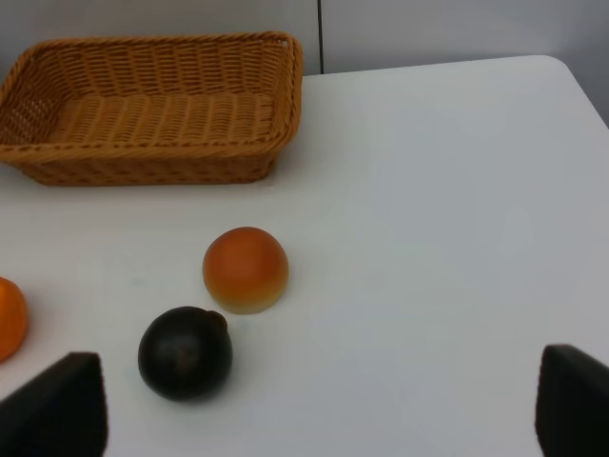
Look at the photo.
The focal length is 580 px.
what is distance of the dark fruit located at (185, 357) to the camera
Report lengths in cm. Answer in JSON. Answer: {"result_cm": 37.0}
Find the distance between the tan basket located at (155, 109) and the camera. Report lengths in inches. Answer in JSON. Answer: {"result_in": 25.6}
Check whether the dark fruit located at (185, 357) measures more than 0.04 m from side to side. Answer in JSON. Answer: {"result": true}
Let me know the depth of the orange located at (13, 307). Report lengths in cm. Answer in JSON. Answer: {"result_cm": 42.0}
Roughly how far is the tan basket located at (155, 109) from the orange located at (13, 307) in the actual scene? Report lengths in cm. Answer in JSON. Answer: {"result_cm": 30.2}
